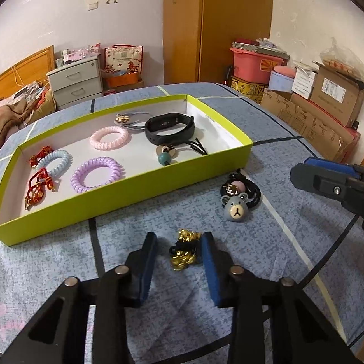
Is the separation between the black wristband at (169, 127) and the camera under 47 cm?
yes
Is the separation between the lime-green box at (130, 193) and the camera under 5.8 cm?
no
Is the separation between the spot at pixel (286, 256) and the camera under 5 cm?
no
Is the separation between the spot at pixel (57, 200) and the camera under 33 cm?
yes
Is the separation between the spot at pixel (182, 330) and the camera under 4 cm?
no
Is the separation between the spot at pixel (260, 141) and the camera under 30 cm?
yes
